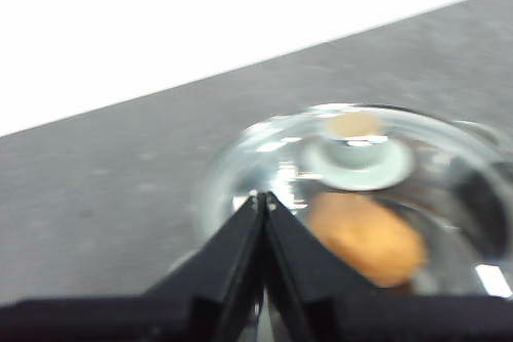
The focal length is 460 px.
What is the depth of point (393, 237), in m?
0.353
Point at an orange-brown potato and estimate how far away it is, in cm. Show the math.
Location: (353, 225)
Opposite edges: (317, 197), (415, 271)
Apparent size = sqrt((415 - 317)^2 + (271 - 197)^2) = 123 px
Physical size ≈ 9.3 cm
Distance = focal length * physical size / apparent size = 460 * 9.3 / 123 = 34.8 cm
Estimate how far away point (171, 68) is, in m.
0.827
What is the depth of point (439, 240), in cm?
39.7
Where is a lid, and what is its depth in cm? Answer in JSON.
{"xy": [413, 195], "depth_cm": 41.1}
